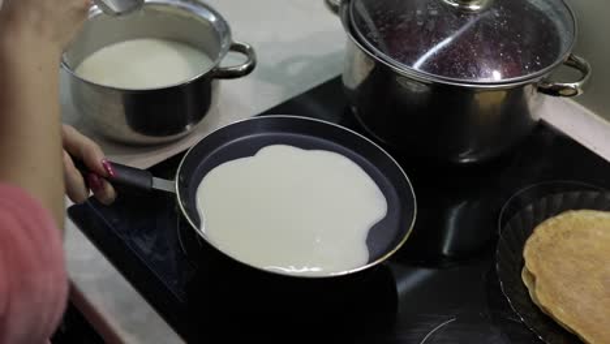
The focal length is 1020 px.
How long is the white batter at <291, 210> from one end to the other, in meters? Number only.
0.181

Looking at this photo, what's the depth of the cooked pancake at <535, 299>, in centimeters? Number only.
99.8

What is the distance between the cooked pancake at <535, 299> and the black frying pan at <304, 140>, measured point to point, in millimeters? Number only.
287

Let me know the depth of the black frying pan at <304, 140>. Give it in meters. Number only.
1.080

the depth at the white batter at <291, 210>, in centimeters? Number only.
99.5

